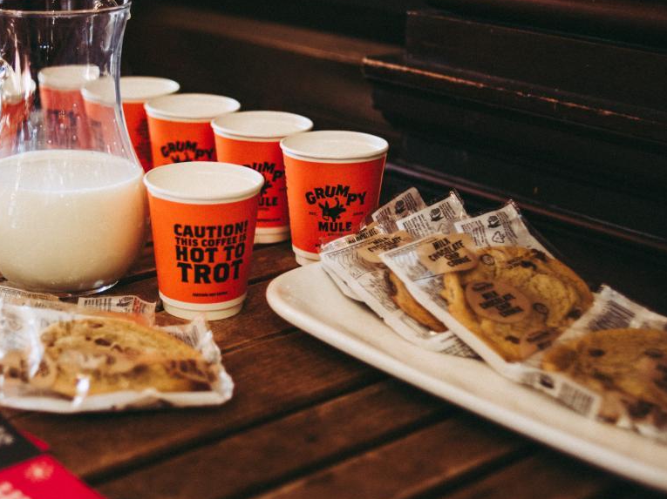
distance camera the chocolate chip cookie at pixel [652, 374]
About 74.5 centimeters from the camera.
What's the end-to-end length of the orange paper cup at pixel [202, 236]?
About 9.8 centimeters.
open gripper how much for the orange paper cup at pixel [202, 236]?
Best guess: 6.5 centimeters.
